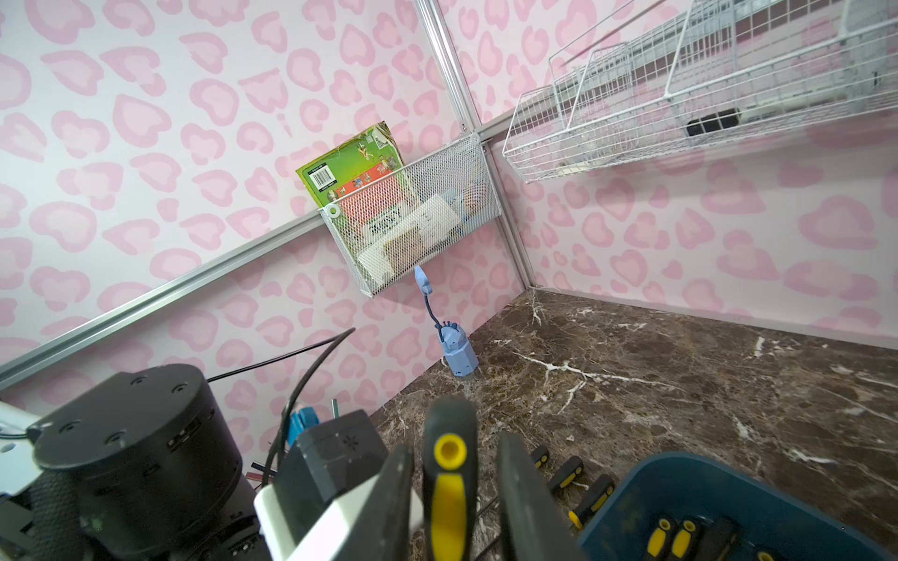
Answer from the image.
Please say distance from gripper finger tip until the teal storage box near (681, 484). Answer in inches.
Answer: approx. 13 inches
